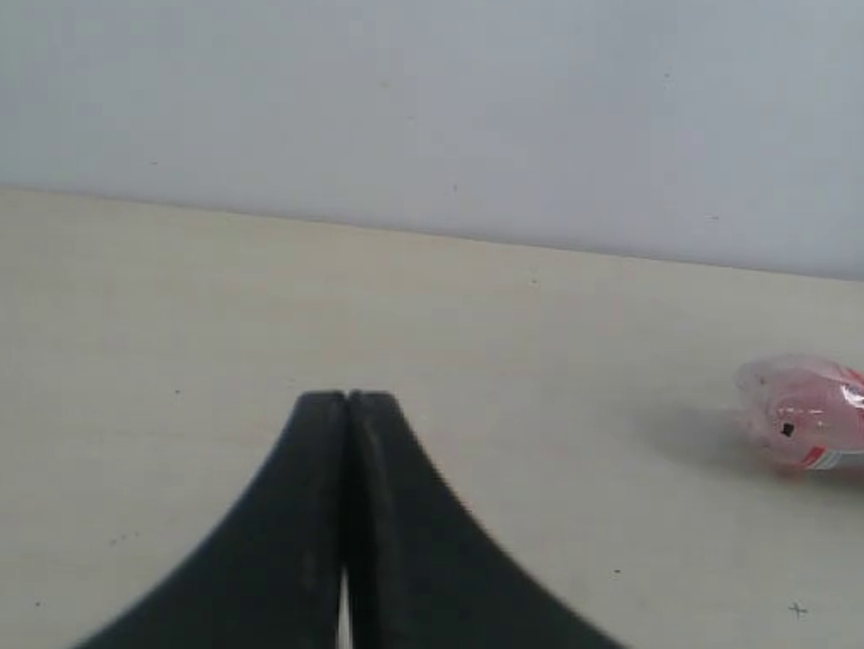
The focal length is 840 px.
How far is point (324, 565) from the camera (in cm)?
7.5
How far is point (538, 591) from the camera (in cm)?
7.2
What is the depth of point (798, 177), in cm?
75.8
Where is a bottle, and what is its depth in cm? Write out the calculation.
Pixel: (818, 416)
Endpoints: (816, 357), (816, 470)
Apparent span = 470 − 357 = 113 px
True span ≈ 6.5 cm
Distance from the camera = focal length × true span / apparent span = 840 × 6.5 / 113 = 48.3 cm
